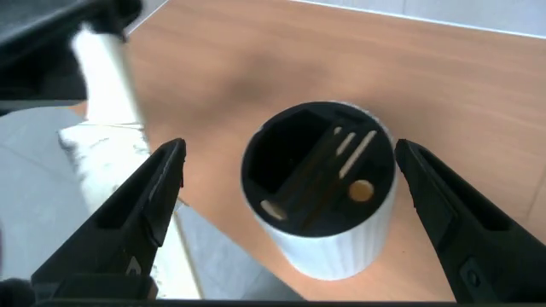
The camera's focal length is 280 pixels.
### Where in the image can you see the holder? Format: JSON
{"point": [342, 247]}

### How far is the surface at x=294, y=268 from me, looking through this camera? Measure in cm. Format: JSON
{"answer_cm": 40.8}

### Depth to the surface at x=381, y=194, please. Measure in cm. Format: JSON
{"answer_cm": 22.8}

